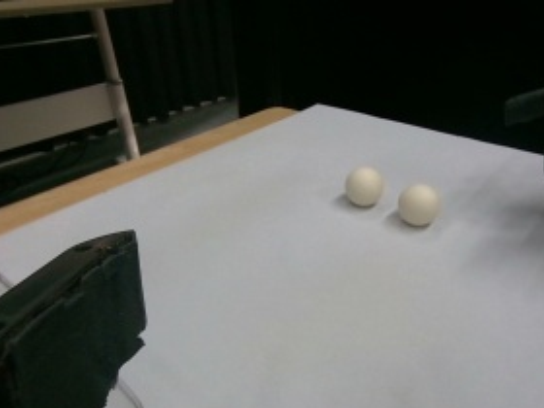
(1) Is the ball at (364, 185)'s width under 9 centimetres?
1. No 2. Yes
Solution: 2.
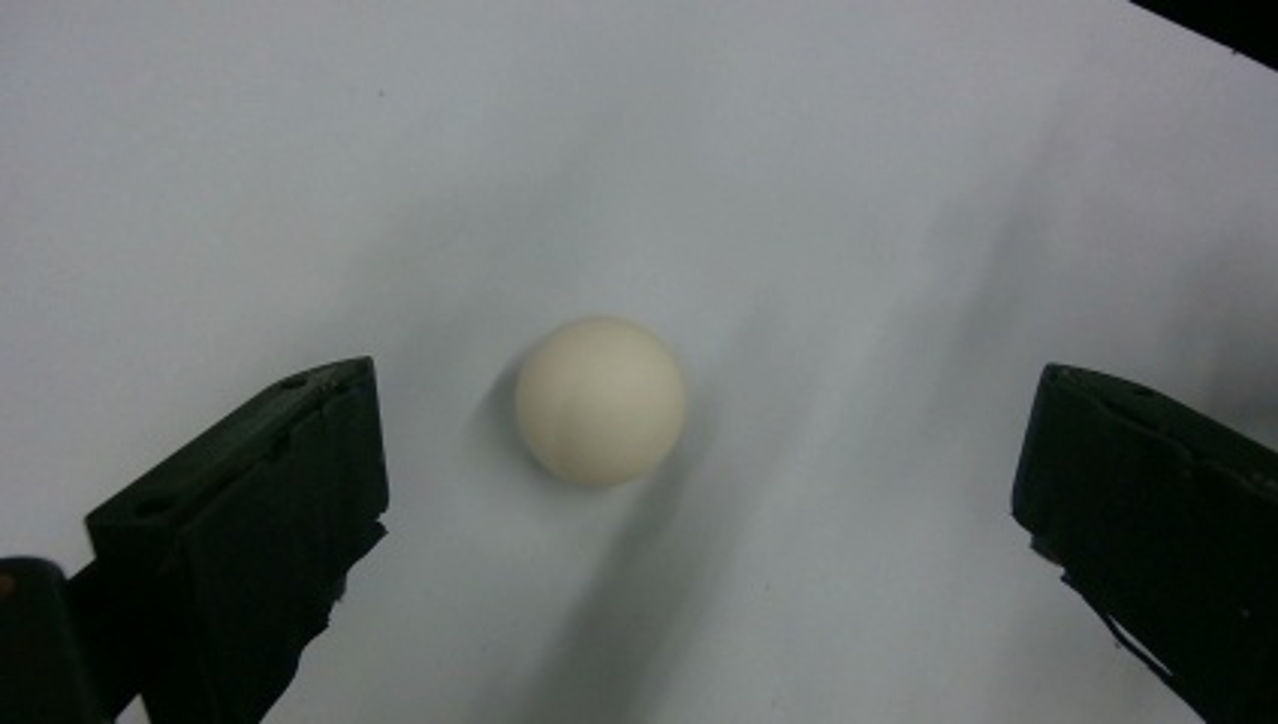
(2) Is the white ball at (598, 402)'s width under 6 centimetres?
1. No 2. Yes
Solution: 2.
